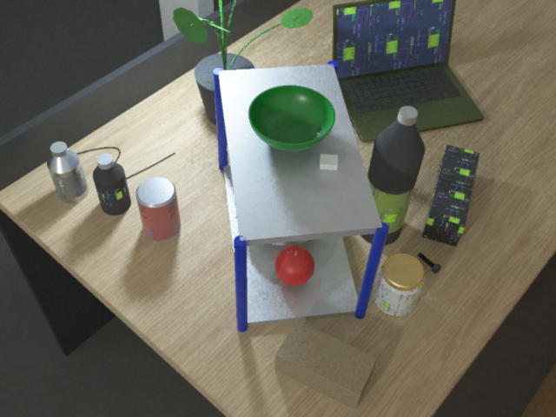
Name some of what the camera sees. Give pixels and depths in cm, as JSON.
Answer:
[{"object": "laptop", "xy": [399, 64], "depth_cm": 156.3}, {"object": "bowl", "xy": [291, 117], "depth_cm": 109.1}]

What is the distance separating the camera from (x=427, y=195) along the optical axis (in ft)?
4.395

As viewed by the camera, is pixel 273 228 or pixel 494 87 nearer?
pixel 273 228

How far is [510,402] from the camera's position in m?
1.803

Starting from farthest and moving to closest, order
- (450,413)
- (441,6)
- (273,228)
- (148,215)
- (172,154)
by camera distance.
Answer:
(450,413) > (441,6) > (172,154) > (148,215) > (273,228)

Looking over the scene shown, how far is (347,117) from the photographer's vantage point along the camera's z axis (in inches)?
43.40

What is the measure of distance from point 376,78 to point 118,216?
707mm

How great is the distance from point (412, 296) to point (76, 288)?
97.6cm

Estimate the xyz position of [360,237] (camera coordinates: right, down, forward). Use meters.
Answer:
(0.164, 0.058, 1.265)

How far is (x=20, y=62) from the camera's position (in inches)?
105.27

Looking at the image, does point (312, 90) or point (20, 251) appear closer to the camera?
point (312, 90)

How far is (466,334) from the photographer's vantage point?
3.728 ft

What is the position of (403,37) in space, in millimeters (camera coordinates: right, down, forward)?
(300, -408, 1525)

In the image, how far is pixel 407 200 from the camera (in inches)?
45.72

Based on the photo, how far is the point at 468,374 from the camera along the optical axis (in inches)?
72.92

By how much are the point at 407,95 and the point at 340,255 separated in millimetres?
506

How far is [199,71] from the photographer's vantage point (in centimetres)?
138.4

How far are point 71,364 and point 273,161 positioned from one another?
1.122 meters
